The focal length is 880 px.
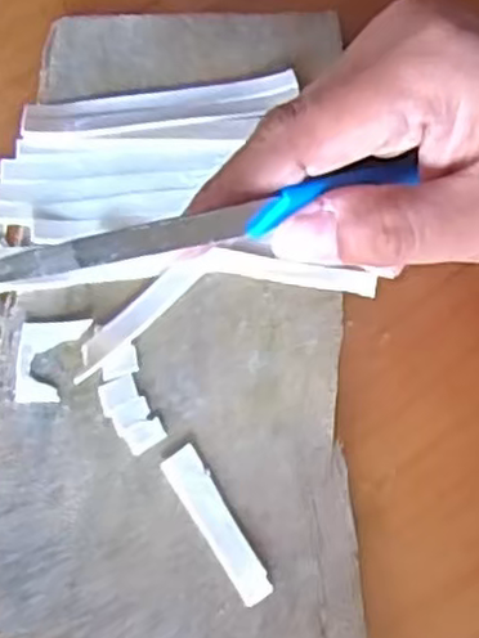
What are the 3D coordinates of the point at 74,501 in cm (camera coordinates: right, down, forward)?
(-4.3, 4.6, 23.5)

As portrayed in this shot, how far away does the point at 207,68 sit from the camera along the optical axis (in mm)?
300

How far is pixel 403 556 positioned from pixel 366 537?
11 mm

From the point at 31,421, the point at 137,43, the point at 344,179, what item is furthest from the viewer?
the point at 137,43

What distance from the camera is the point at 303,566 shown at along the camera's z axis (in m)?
0.226

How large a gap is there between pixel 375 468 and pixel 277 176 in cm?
8.8

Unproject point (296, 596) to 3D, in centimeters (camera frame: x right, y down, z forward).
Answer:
(1.4, 6.7, 22.3)

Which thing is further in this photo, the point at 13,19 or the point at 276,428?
the point at 13,19

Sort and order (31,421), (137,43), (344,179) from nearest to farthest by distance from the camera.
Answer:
(344,179) < (31,421) < (137,43)

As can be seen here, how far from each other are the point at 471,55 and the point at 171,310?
0.111 m

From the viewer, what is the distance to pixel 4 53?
324 mm

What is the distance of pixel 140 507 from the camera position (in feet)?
0.769

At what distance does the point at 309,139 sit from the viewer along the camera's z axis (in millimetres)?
211

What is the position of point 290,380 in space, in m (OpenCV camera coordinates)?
(0.014, 0.016, 0.248)

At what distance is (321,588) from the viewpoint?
0.223 m

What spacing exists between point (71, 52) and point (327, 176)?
0.128m

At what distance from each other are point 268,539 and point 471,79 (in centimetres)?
12.6

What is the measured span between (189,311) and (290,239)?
48mm

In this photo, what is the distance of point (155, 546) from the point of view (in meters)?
0.230

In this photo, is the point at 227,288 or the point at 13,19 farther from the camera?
the point at 13,19

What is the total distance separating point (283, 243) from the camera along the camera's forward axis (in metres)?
0.224

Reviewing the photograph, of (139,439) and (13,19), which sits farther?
(13,19)

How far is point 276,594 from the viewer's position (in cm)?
22.3
